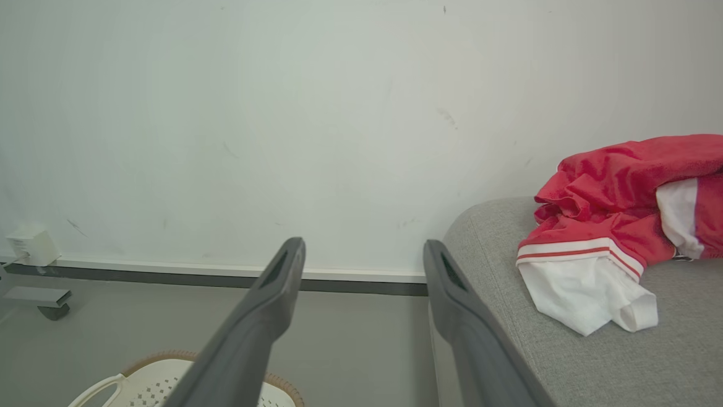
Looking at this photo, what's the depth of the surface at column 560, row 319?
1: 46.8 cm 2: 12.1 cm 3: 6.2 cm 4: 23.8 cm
4
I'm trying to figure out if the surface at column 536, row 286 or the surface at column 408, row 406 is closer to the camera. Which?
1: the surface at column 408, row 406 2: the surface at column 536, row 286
2
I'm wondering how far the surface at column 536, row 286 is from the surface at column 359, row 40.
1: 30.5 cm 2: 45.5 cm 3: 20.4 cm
2
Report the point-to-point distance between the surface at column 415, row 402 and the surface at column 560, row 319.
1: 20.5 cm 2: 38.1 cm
2
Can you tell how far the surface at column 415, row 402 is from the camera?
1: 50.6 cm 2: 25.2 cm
1
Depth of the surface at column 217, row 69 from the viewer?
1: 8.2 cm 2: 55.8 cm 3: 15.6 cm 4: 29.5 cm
2
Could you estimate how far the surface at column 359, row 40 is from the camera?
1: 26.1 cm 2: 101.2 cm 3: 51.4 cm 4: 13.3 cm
3
